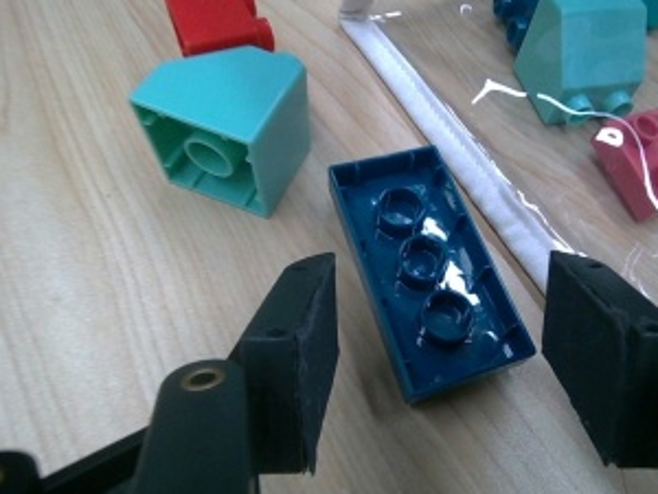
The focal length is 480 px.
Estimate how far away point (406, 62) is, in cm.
16.1
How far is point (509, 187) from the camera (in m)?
0.140
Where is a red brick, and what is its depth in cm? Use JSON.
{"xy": [213, 18], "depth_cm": 12.5}
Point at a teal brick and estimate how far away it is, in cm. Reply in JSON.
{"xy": [227, 128], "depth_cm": 10.8}
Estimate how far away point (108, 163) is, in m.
0.136
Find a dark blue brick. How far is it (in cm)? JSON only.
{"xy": [430, 288], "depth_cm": 11.9}
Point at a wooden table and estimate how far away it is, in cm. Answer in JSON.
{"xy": [60, 277], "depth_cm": 11.8}
